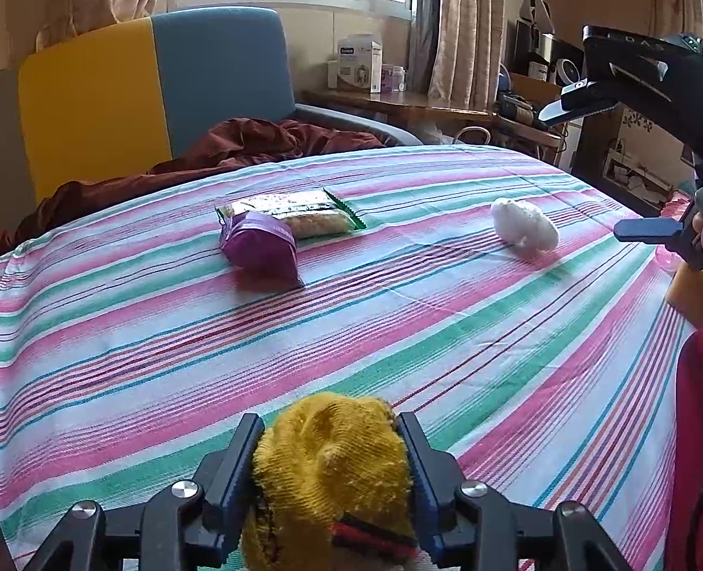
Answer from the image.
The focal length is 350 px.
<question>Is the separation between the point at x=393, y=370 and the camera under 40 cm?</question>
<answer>yes</answer>
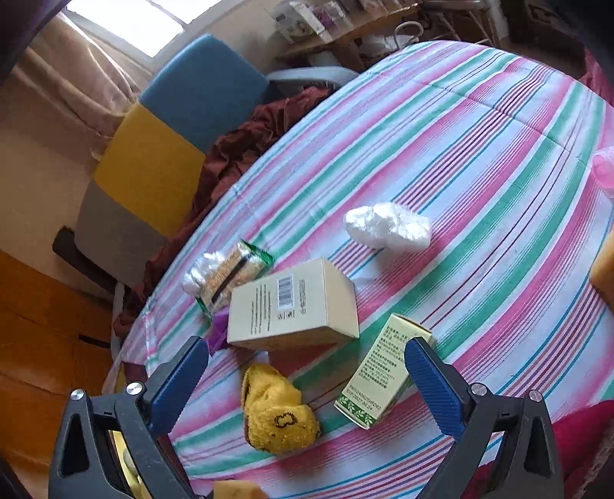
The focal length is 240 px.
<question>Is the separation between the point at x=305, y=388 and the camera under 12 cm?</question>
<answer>no</answer>
